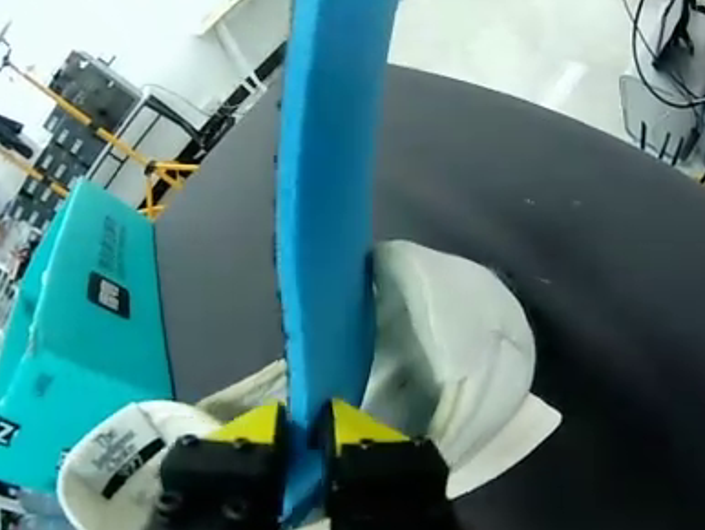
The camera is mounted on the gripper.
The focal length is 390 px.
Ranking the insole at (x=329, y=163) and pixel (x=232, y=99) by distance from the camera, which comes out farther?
Pixel (x=232, y=99) is more distant.
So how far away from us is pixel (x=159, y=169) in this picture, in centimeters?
I'd say 223.7 cm.
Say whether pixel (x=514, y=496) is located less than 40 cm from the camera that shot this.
Yes
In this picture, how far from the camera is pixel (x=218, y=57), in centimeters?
It's 254.9 cm away.
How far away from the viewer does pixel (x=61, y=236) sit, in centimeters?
It's roughly 35.7 cm from the lens.
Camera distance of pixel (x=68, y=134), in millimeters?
I'd say 1941 mm.
